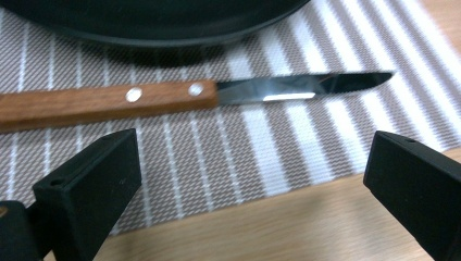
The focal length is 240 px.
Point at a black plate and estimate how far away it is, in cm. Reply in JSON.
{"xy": [133, 23], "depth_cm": 11.2}
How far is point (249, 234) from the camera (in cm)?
9.8
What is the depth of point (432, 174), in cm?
6.2
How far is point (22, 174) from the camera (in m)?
0.097
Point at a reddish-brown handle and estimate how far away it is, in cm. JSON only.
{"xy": [33, 110], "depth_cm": 9.5}
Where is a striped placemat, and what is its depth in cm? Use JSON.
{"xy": [229, 154], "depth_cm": 10.9}
